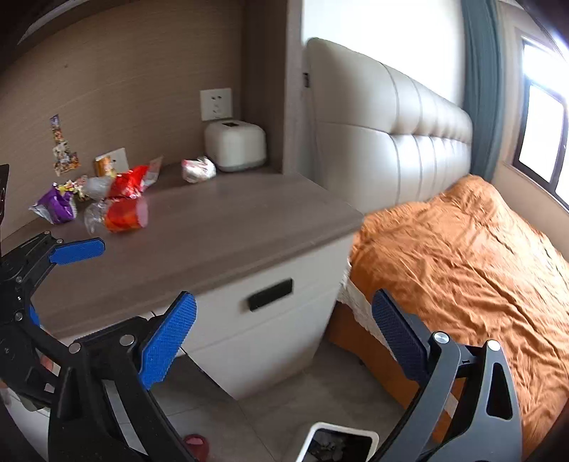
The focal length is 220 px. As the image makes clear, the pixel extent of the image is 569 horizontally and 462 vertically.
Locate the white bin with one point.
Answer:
(338, 444)

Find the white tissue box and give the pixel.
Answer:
(234, 145)

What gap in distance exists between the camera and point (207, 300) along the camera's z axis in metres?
0.250

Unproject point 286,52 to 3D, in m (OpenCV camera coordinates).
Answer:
(0.005, -0.323, 0.289)

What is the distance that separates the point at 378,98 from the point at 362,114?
91 millimetres

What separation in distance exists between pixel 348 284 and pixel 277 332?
301mm

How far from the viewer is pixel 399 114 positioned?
0.586 metres

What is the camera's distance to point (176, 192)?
37.2cm

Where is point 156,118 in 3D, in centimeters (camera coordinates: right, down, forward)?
(-30.9, -28.2, 41.3)

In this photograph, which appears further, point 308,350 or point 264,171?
point 308,350

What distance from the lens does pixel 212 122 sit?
0.498 meters

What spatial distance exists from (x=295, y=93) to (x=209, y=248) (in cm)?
31.5

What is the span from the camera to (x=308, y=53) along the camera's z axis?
463 millimetres

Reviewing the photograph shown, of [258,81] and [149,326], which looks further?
[258,81]

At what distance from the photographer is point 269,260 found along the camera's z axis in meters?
0.245

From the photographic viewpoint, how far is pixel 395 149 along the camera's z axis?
25.17 inches

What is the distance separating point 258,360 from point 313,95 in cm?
70.8

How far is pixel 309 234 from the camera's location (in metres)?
0.283

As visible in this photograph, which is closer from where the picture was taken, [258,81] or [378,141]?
[258,81]
